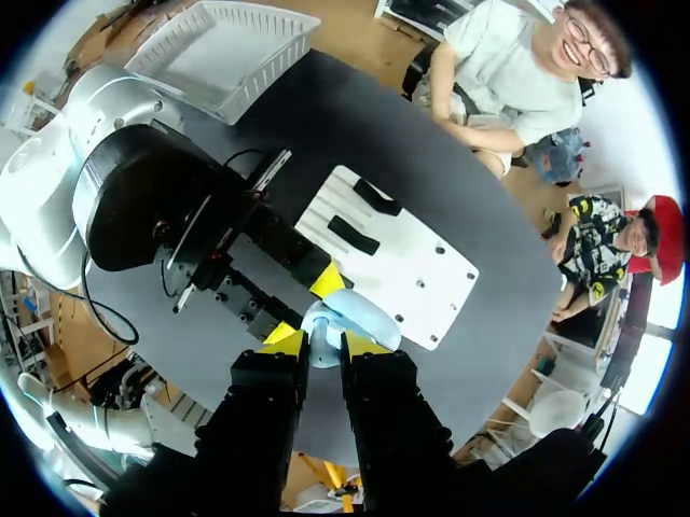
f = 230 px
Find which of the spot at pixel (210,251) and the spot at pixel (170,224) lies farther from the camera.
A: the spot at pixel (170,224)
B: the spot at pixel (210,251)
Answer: B
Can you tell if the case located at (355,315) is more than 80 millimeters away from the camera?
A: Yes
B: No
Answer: A
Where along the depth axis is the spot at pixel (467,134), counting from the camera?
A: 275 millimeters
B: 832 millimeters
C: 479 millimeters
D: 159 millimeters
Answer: C
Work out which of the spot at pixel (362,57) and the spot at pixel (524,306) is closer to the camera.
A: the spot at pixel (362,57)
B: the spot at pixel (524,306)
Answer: B
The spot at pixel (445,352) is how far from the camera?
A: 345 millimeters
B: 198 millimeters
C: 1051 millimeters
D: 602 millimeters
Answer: A
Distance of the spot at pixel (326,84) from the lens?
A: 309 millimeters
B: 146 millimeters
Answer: A
